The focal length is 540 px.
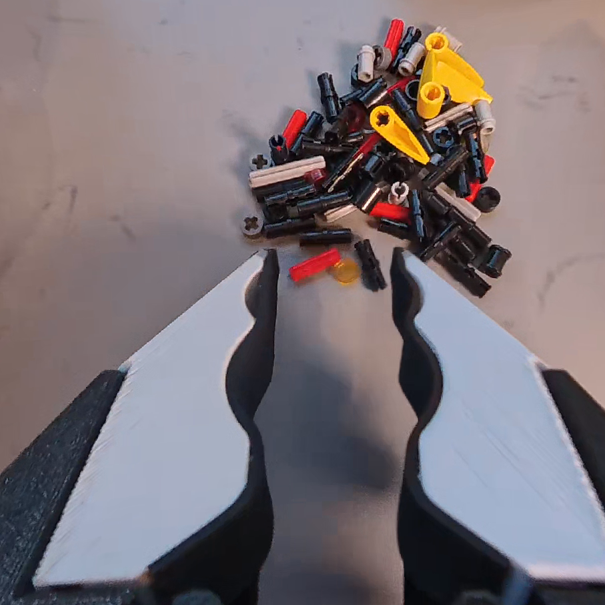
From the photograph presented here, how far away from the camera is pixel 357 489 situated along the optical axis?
0.153 m

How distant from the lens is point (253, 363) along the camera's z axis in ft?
0.342

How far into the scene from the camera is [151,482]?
7.5 cm

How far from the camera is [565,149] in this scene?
17.0cm

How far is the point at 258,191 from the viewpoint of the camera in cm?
16.8

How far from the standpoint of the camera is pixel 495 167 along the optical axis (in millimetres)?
170

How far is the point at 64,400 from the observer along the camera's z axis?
164 millimetres
